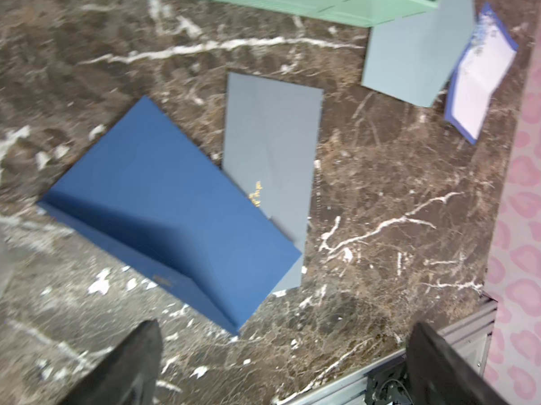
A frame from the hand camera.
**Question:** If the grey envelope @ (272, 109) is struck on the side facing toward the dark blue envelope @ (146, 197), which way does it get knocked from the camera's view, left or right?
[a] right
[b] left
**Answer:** a

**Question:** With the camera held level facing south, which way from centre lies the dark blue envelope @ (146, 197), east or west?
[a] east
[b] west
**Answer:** a

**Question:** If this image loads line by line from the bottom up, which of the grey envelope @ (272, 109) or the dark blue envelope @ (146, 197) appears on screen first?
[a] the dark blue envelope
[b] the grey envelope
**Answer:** a

